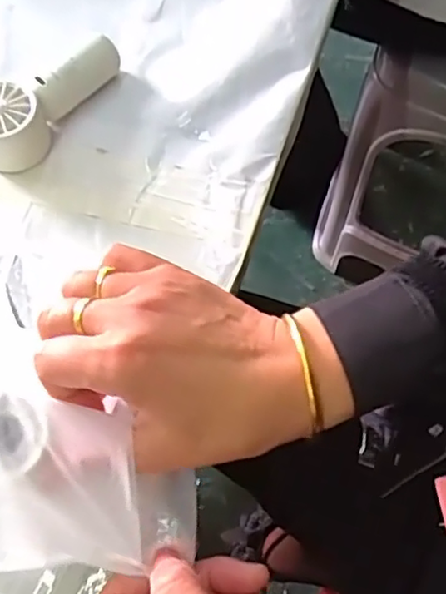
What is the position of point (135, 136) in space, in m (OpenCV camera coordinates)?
(-0.057, -0.104, 0.425)

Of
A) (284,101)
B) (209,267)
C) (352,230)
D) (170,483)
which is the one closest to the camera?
(170,483)

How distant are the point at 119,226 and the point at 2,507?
17.8 cm

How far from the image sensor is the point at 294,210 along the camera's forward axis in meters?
1.23

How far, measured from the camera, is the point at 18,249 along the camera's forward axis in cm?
39.0

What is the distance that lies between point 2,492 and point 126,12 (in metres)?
0.35

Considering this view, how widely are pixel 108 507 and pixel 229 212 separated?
0.622 ft

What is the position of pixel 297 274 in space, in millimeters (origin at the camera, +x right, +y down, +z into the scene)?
(138, -40, 1196)

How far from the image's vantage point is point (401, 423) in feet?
1.10

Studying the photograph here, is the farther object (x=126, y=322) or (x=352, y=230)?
(x=352, y=230)

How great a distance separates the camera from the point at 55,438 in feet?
0.99

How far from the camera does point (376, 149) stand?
92.2 cm

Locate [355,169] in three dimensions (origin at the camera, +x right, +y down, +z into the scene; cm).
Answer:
(19.9, -19.0, 97.2)

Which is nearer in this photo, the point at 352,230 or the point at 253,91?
the point at 253,91

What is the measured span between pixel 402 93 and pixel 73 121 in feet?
1.66

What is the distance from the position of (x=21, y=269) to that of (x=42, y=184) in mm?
62

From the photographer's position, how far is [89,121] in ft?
1.43

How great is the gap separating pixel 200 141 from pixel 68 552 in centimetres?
26.2

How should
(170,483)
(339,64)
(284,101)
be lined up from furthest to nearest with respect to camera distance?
1. (339,64)
2. (284,101)
3. (170,483)

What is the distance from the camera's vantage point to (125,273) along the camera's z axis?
1.038ft

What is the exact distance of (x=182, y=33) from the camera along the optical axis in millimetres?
459

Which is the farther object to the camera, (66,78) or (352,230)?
(352,230)

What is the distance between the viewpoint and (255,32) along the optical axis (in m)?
0.46
